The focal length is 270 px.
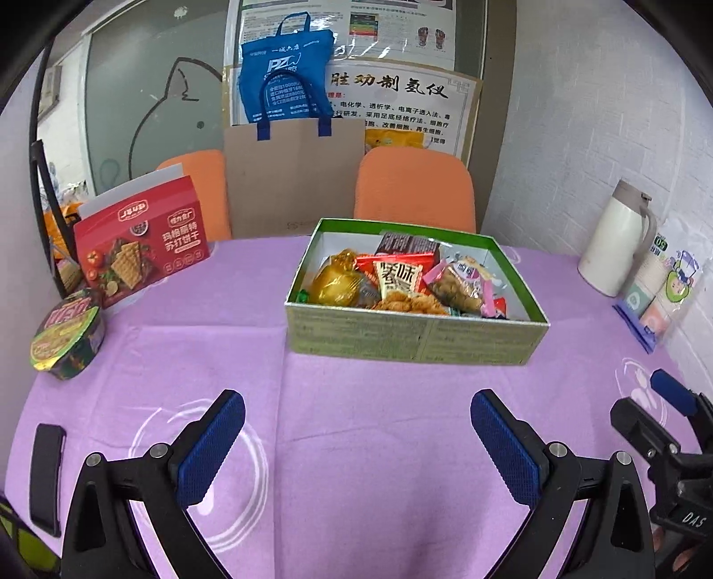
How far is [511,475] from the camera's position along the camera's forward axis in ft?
0.218

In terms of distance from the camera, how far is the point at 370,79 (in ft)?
2.277

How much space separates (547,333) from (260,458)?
0.378 metres

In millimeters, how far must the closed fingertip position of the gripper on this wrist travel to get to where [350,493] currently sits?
111

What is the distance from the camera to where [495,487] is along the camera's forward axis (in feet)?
0.569

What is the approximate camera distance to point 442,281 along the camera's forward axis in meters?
0.269

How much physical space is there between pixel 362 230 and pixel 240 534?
1.282 feet

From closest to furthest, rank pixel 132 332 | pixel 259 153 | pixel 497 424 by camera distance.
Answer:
pixel 497 424 → pixel 132 332 → pixel 259 153

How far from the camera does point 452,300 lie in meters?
0.266

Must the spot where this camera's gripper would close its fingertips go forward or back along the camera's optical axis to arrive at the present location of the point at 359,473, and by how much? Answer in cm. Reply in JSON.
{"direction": "forward", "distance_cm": 5.7}

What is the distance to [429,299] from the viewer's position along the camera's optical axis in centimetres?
24.8

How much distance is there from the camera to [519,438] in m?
0.069

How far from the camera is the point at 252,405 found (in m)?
0.226

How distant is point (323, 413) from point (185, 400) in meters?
0.137

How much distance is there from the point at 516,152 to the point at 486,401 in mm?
1061

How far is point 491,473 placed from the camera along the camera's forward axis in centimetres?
18.3

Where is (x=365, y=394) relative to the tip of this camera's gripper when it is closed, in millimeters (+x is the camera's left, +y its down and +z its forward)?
(-7, 42, 114)

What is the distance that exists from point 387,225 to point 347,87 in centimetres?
73.3

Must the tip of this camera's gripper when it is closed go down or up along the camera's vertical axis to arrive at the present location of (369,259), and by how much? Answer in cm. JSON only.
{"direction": "up", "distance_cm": 8.9}

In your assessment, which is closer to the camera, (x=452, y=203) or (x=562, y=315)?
(x=562, y=315)

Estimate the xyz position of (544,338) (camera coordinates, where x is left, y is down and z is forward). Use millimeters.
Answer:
(-254, 36, 310)

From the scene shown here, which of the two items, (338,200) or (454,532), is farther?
(338,200)

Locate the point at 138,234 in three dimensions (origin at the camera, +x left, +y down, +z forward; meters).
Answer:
(0.324, -0.114, 0.299)

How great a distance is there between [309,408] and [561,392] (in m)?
0.279

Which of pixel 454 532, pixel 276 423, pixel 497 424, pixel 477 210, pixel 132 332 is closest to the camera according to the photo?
pixel 497 424

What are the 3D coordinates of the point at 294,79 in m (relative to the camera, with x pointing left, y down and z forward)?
(0.187, -0.691, 0.586)
